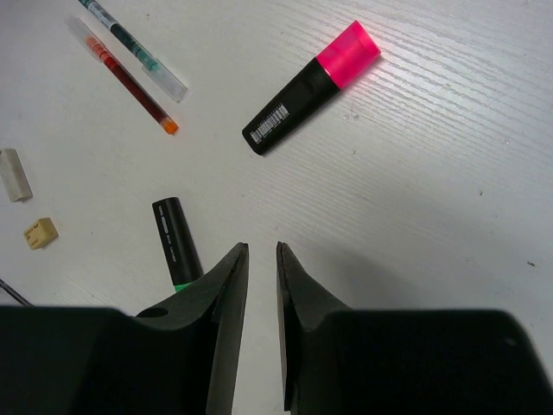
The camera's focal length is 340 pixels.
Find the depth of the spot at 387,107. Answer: 218 millimeters
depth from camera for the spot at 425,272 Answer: 227 millimeters
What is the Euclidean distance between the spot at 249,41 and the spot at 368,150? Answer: 117 millimeters
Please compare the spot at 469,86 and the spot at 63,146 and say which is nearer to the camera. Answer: the spot at 469,86
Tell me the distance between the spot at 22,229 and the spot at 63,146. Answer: 122 millimeters
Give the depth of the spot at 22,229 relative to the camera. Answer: 377 millimeters
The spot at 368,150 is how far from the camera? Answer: 227 millimeters
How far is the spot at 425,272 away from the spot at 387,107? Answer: 112 millimeters
